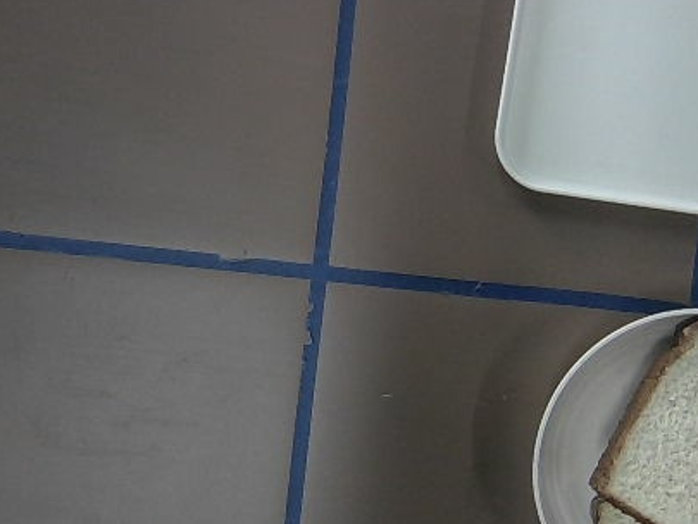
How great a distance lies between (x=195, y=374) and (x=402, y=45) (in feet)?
0.805

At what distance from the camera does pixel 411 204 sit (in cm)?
50.4

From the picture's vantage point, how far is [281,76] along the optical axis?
50.2 centimetres

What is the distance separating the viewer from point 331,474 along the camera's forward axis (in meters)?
0.512

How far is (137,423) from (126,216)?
13.2cm

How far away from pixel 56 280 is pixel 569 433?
1.113ft

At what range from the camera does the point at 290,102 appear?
0.503 meters

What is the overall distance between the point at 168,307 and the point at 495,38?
26.6 centimetres

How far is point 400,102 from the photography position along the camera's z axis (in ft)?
1.647

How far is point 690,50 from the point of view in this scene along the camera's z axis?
0.498 metres

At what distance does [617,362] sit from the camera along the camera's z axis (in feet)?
1.645

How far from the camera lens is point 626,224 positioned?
0.505 meters

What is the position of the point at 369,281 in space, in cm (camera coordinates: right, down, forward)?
(1.3, 1.3, 50.6)

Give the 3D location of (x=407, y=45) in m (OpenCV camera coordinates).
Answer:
(0.037, -0.135, 0.501)

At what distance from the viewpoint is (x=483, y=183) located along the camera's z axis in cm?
50.4

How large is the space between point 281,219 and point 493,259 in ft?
0.448

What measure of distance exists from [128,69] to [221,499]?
0.278 m

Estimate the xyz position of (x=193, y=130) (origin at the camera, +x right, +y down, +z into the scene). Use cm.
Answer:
(-9.7, -8.3, 50.4)
